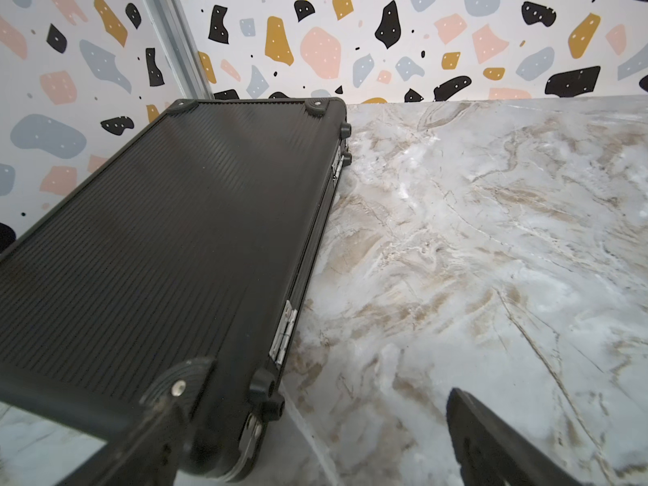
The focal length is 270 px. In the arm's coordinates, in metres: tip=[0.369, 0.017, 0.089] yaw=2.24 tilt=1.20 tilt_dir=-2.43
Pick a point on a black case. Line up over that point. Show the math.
Black case: at (160, 272)
Where the gripper would land: (331, 446)
Gap right in the image ≈ -0.096 m
Gap up in the image ≈ 0.076 m
Image right, in the arm's axes = (cos(yaw), sin(yaw)) = (cos(2.24), sin(2.24)) = (-0.620, 0.784)
Image up, in the arm's axes = (-sin(yaw), cos(yaw)) = (-0.784, -0.620)
Move = gap right × image right + gap up × image up = -0.096 × (-0.620, 0.784) + 0.076 × (-0.784, -0.620) = (0.000, -0.122) m
New position = tip + move = (0.369, 0.017) + (0.000, -0.122) = (0.369, -0.105) m
Length of the move = √(0.000² + (-0.122)²) = 0.122 m
Lined up to begin with (within 0.02 m)? 0.122 ≥ 0.02, so no
